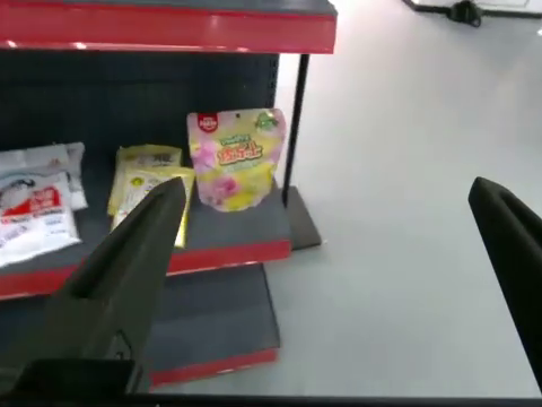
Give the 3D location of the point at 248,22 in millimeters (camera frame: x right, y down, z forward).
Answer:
(-22, -191, 395)

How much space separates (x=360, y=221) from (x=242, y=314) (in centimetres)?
64.8

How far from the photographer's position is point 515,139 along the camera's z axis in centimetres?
203.6

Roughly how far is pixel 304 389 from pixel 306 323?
0.193 metres

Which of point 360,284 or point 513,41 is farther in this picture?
point 513,41

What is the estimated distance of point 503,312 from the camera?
1276 mm

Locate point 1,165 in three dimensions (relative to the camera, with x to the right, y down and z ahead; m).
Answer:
(-0.481, -0.068, 0.706)

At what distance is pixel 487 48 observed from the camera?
9.025ft

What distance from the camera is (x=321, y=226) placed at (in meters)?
1.421

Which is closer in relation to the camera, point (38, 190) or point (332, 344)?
point (38, 190)

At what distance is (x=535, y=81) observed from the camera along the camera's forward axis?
250.9cm

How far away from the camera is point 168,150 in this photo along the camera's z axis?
2.759 feet

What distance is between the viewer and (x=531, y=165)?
1906 millimetres

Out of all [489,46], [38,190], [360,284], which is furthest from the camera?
[489,46]

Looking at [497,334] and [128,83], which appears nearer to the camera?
[128,83]

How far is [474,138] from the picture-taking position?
1.971 m

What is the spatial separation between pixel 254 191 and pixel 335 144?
107.6 cm

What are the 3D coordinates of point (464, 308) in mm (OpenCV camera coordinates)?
(691, 372, 1272)

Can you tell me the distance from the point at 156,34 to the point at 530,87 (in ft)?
9.437

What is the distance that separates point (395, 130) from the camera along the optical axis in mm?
1882

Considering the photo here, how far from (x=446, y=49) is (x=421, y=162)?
1.338m

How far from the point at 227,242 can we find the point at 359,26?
237.6 centimetres

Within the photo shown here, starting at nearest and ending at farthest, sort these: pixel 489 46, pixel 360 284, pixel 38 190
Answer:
pixel 38 190 < pixel 360 284 < pixel 489 46
